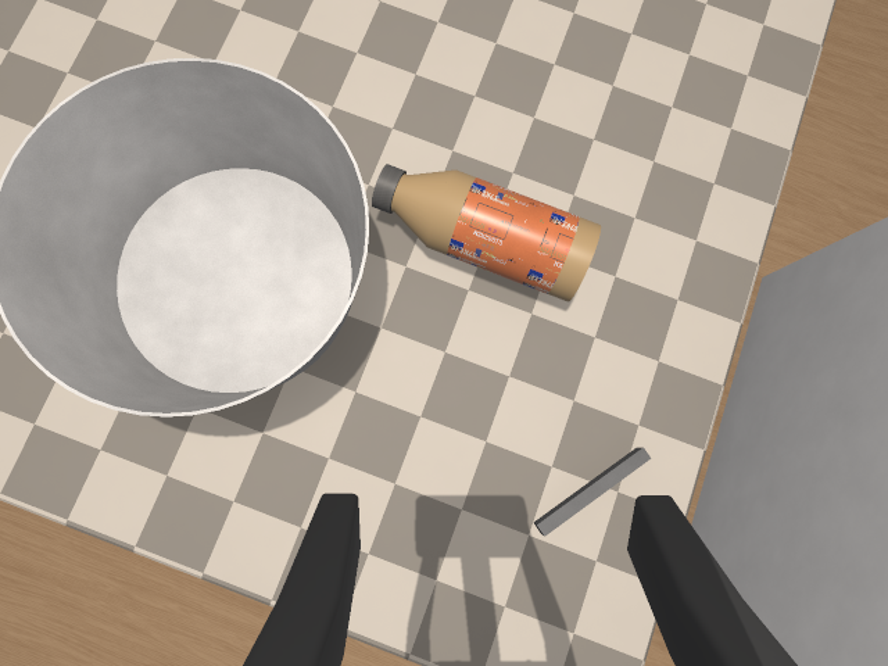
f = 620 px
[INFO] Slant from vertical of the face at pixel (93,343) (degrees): 11
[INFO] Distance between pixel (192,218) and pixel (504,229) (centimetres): 21.7
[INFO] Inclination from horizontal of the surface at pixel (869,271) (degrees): 90
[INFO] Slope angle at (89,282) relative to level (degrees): 79
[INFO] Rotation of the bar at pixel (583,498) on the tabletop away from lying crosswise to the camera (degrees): 34
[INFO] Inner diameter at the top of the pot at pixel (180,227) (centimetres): 19.4
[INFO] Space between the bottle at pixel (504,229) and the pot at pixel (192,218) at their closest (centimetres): 1.8
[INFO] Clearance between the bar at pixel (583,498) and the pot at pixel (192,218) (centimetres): 17.4
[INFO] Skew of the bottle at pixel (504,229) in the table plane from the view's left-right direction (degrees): 21
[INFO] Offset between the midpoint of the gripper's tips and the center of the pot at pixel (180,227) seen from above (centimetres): 18.5
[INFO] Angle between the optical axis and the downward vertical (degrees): 10
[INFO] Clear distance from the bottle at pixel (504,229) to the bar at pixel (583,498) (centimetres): 10.7
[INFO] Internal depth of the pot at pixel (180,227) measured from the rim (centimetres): 9.8
